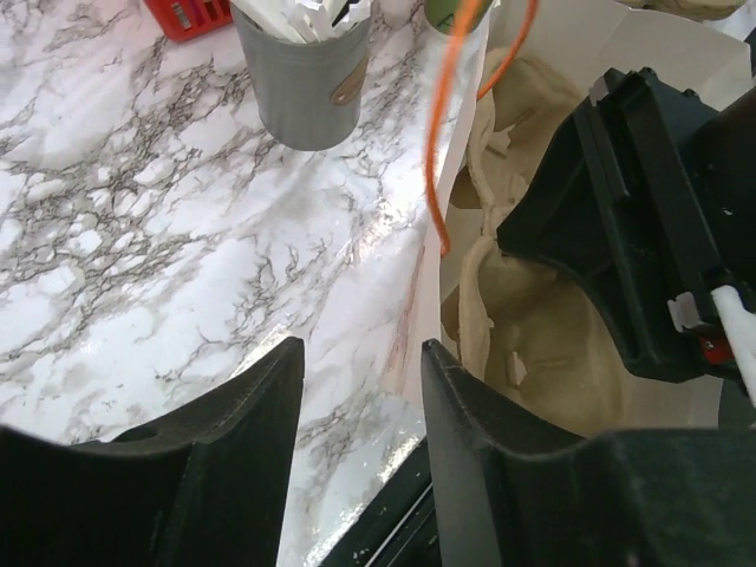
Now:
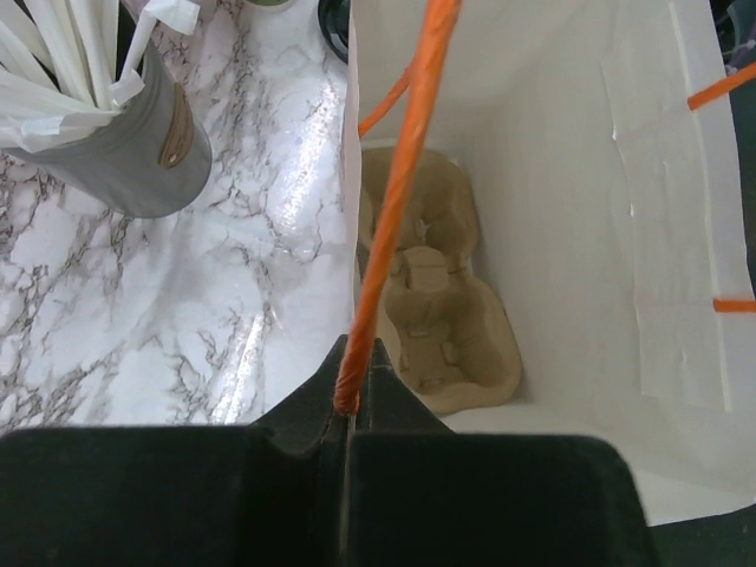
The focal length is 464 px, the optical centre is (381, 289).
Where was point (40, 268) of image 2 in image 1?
[196, 151]
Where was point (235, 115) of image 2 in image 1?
[387, 100]
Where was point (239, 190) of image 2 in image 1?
[367, 155]
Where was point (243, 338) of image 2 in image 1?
[321, 266]
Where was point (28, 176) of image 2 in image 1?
[220, 85]
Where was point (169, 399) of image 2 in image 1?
[243, 288]
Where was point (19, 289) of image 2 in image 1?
[174, 159]
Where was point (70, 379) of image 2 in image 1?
[177, 240]
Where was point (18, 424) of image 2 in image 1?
[125, 256]
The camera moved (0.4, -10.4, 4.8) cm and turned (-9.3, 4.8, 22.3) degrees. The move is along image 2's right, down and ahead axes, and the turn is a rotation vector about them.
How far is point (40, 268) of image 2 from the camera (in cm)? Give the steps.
Same point in image 1: (196, 151)
Lens distortion: small
With the camera's turn undone = (196, 151) rotated by (9.3, -4.8, -22.3) degrees = (81, 157)
Disparity in y = 157 - 268 = -111 px
Pixels from centre = 157 - 289 = -132 px
Depth = (focal length * move down - pixels from centre * move ahead) / disparity = (464 * (-10.4) - (-132) * 4.8) / (-111) = (-4825.6 - (-633.6)) / (-111) = -4192 / (-111) = 37.8 cm
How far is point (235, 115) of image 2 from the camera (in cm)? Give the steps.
Same point in image 1: (387, 100)
Lens distortion: small
With the camera's turn undone = (387, 100) rotated by (9.3, -4.8, -22.3) degrees = (253, 26)
Disparity in y = 26 - 115 = -89 px
Pixels from centre = 26 - 289 = -263 px
Depth = (focal length * move down - pixels from centre * move ahead) / disparity = (464 * (-10.4) - (-263) * 4.8) / (-89) = (-4825.6 - (-1262.4)) / (-89) = -3563.2 / (-89) = 40.0 cm
